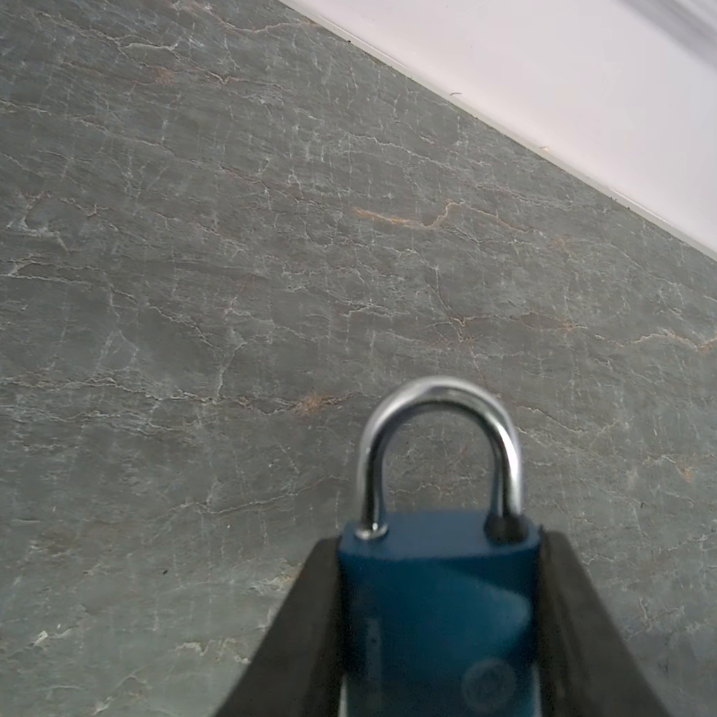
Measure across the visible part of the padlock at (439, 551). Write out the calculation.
True size ~ 3.5 cm
Edge pixels: (338, 551), (537, 551)
Size in the image = 537 - 338 = 199 px
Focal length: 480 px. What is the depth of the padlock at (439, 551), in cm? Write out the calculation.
Depth = focal length * true size / size in the image = 480 * 3.5 / 199 = 8.4 cm
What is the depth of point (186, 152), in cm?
37.6
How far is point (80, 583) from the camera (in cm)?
25.1
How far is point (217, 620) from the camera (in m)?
0.269
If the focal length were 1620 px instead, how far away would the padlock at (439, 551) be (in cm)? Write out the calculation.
Depth = focal length * true size / size in the image = 1620 * 3.5 / 199 = 28.5 cm
